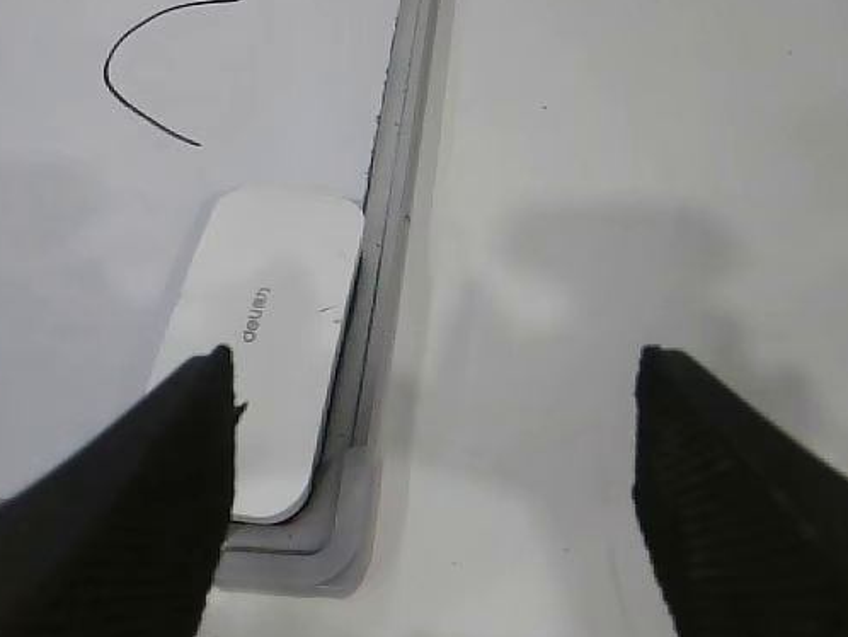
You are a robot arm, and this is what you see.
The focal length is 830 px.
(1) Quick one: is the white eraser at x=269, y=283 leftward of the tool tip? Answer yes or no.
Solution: yes
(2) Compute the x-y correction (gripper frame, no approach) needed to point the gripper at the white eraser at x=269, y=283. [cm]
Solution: The in-plane displacement from the gripper axis to the white eraser at x=269, y=283 amounts to 6.0 cm left and 7.9 cm down.
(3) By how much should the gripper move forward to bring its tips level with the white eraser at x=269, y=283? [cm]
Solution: The approach depth from the fingertips to the white eraser at x=269, y=283 is about 18.8 cm.
